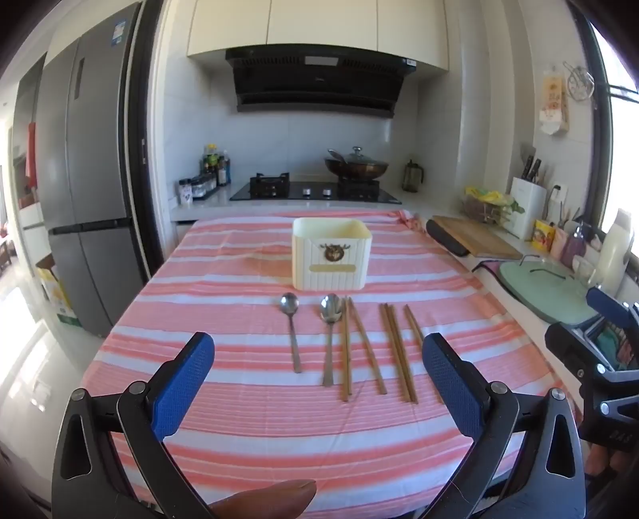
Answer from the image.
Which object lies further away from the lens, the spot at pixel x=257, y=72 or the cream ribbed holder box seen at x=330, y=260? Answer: the spot at pixel x=257, y=72
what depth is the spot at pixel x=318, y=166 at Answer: about 1.385m
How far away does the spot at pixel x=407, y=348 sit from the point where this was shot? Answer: about 0.385m
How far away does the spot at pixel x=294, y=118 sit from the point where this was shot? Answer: about 1.241m
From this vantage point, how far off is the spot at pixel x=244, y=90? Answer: about 1.001m
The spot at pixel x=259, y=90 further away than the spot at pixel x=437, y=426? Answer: yes
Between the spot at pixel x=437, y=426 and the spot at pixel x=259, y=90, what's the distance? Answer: about 1.424m
